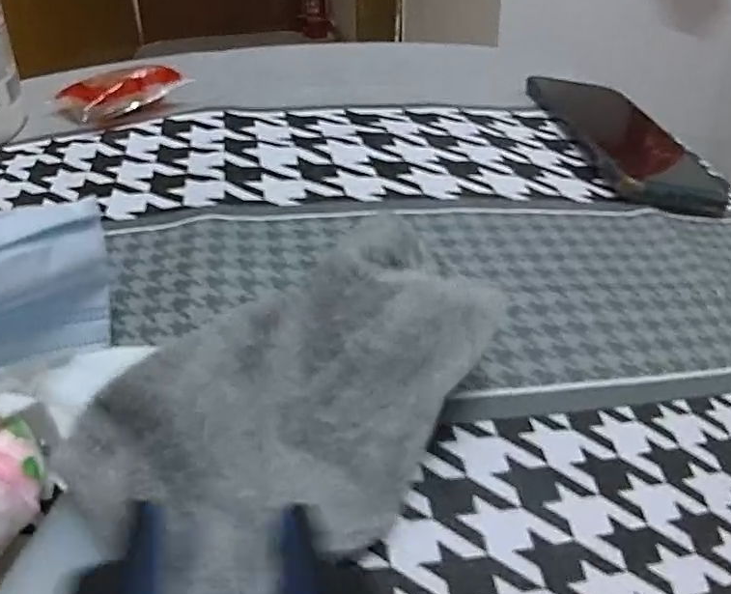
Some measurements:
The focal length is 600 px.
Compute the depth of the red packet at column 121, row 88 in camera coordinates.

32.4cm

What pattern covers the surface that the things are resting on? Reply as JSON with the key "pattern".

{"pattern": "houndstooth"}

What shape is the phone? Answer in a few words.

A flat rectangle

Let me check the distance from the dark phone at column 629, row 145 to the red packet at column 121, row 88.

30.1cm

Estimate depth: the dark phone at column 629, row 145.

31.4cm

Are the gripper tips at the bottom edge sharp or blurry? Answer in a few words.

Blurry and out of focus

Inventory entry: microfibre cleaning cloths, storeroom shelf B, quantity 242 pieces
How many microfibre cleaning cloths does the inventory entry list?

The entry lists 242 pieces.

Looking at this photo, what's the depth of the spot at column 275, row 387?

14.8cm

